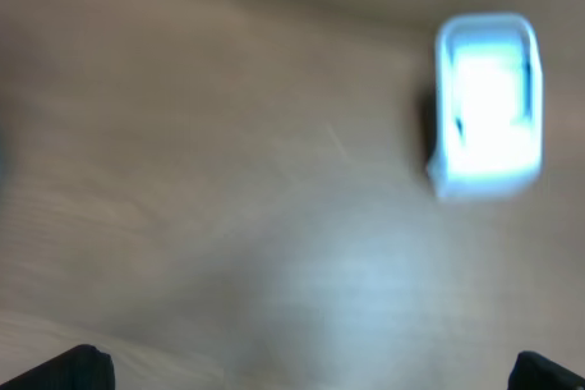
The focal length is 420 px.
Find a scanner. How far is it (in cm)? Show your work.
Location: (487, 106)
Endpoints: (436, 106), (543, 106)
Size in pixels = 543 - 436 = 107 px
True size: about 9.6 cm
Depth = focal length * true size / size in pixels = 420 * 9.6 / 107 = 37.7 cm
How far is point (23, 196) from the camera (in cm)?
39.6
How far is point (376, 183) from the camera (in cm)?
41.4
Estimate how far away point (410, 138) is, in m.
0.425
